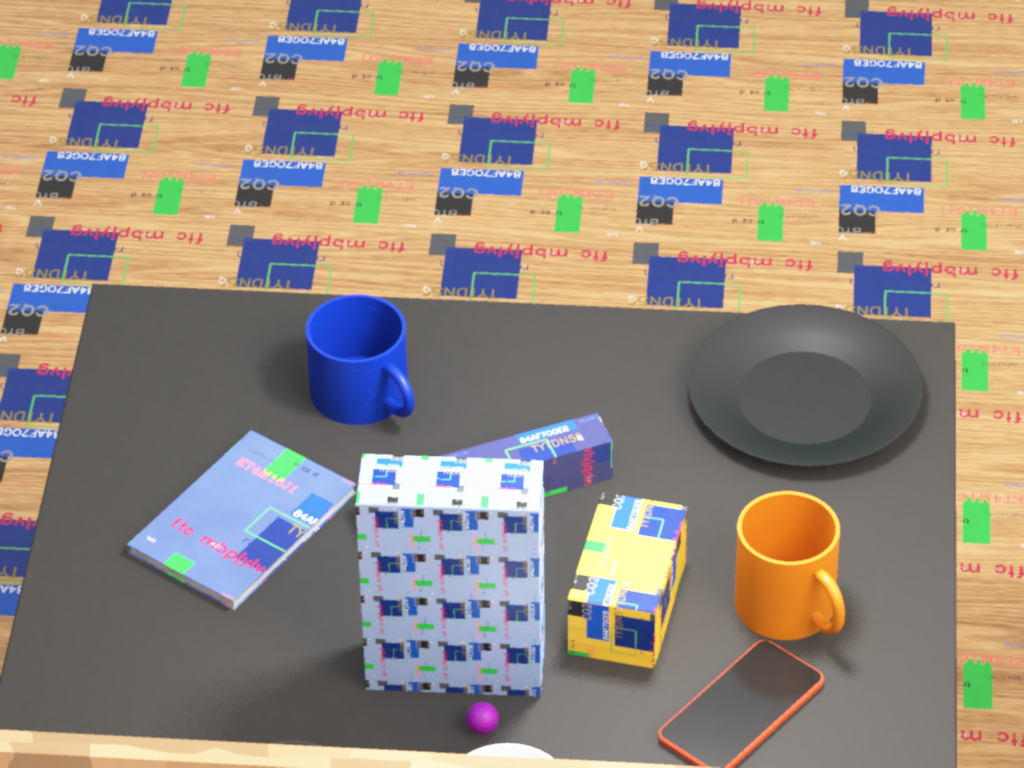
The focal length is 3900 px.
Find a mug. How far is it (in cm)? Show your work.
Position in the image: (358, 360)
Edge pixels: (350, 295), (365, 424)
Apparent size = √((365 − 350)² + (424 − 295)²) = 130 px
Real size ≈ 11.7 cm
Depth = focal length × real size ÷ apparent size = 3900 × 11.7 ÷ 130 = 351.0 cm
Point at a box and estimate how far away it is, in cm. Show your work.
Position in the image: (452, 574)
Edge pixels: (360, 575), (543, 575)
Apparent size = 543 − 360 = 183 px
Real size ≈ 14.9 cm
Depth = focal length × real size ÷ apparent size = 3900 × 14.9 ÷ 183 = 317.5 cm
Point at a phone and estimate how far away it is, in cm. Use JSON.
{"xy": [741, 707], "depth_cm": 322.5}
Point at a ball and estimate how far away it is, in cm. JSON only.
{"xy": [482, 718], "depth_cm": 320.0}
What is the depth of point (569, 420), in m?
3.418
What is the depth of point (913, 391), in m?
3.479
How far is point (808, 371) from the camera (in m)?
3.522
